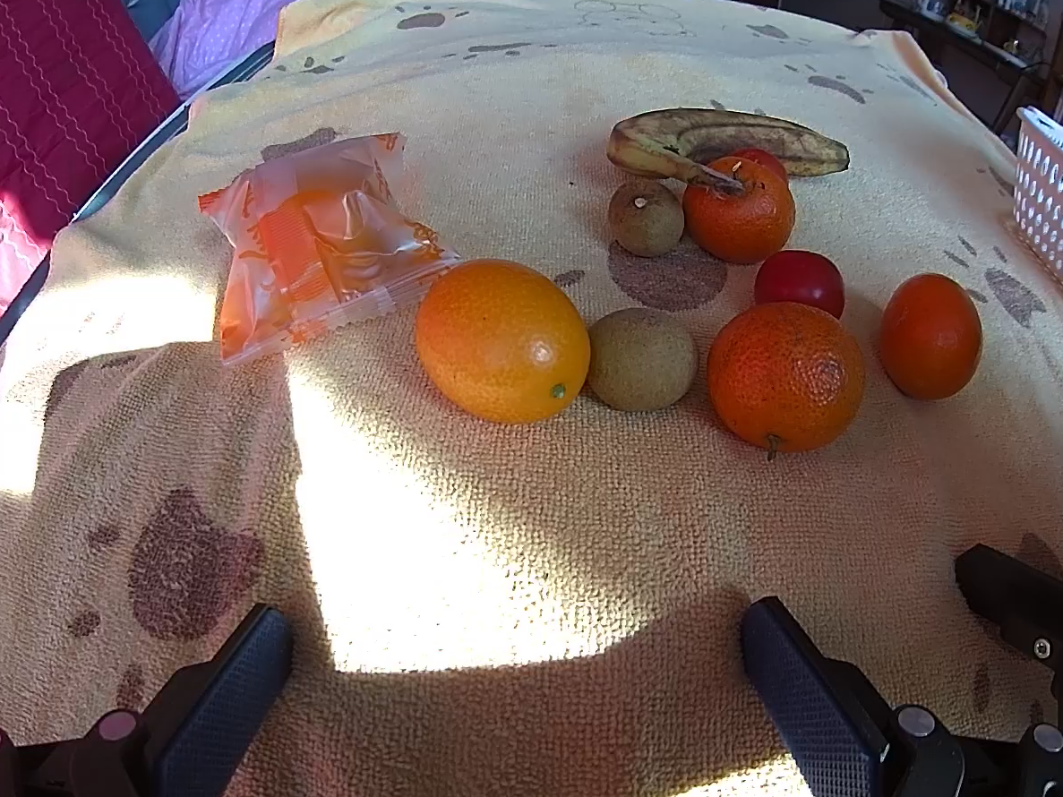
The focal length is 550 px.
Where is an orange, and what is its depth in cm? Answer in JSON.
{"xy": [502, 341], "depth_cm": 11.8}
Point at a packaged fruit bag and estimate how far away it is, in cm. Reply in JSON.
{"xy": [323, 248], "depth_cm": 13.2}
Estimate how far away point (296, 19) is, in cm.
35.5
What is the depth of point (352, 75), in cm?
28.4
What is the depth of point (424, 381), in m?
0.15
